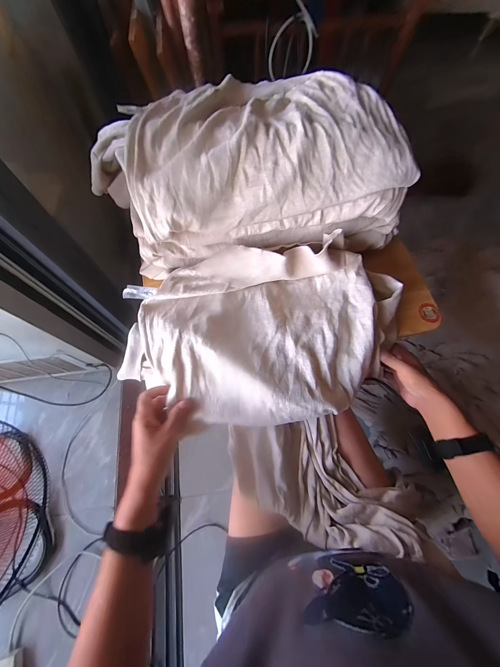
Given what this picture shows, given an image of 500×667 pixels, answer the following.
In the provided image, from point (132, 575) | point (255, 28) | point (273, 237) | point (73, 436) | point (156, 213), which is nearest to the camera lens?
point (132, 575)

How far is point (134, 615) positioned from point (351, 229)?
0.614 metres

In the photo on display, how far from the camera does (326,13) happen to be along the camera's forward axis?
1.006m

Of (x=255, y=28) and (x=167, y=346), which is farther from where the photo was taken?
(x=255, y=28)

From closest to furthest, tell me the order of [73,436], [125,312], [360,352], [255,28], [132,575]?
[132,575]
[360,352]
[125,312]
[255,28]
[73,436]

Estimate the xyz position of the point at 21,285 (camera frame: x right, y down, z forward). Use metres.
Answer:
(-0.383, -0.080, 0.433)

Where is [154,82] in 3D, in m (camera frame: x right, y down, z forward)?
(-0.244, -0.639, 0.657)

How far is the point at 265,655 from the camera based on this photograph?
185mm

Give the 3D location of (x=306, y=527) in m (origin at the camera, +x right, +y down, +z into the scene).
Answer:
(0.083, 0.288, 0.383)

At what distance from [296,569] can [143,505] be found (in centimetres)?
18.5

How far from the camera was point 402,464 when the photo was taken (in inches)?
27.91

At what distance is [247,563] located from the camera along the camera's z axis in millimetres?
428

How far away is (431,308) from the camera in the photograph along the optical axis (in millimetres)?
497

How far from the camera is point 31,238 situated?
0.346 m

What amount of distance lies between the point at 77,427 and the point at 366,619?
3.182 ft

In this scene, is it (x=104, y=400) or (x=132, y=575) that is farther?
(x=104, y=400)

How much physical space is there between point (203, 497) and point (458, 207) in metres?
1.528

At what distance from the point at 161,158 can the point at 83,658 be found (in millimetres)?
588

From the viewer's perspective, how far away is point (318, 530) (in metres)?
0.379

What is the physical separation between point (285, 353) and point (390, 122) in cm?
41.0

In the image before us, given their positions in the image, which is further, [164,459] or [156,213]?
[156,213]

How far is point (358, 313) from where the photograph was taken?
1.448 feet

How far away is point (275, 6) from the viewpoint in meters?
0.637
